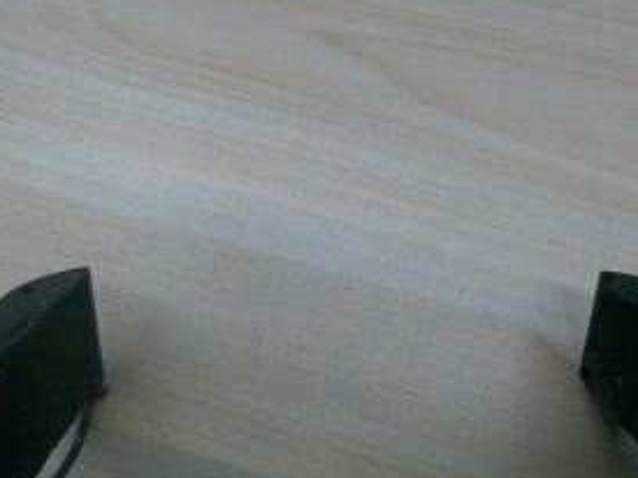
**What depth does the camera see pixel (98, 24) at?**
~14.2 cm

**Quick sanity check: pixel (207, 277) more than 6 cm out from the camera? Yes or no?**
yes

**How much more depth does pixel (486, 15) have than pixel (228, 293)?**
~4.6 cm

**How far does the camera sit from pixel (189, 89)?**
~13.1 cm

**Nearer to camera: pixel (539, 326), or pixel (221, 5)?**
pixel (539, 326)

**Please determine how far apart pixel (228, 293) and pixel (539, 326) are.**
~6.4 cm

